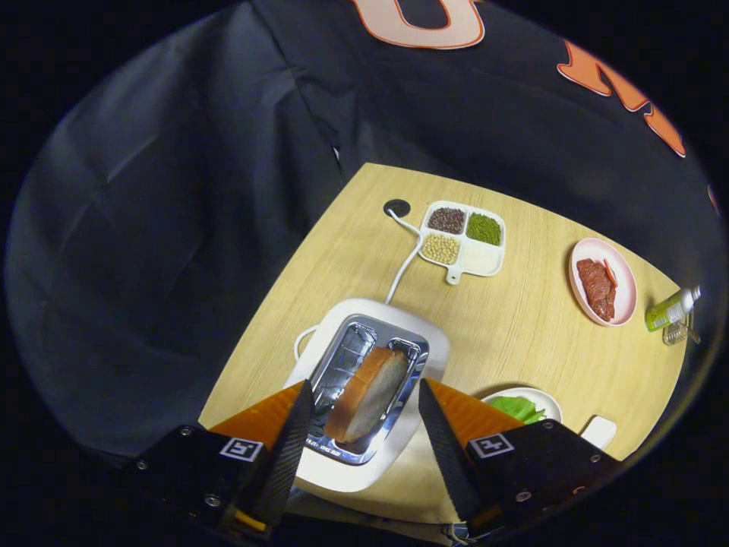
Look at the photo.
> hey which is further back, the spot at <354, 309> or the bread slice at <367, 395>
the spot at <354, 309>
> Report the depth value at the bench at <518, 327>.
34 centimeters
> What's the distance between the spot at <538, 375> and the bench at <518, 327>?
10 centimeters
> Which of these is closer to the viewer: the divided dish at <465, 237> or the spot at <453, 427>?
the spot at <453, 427>
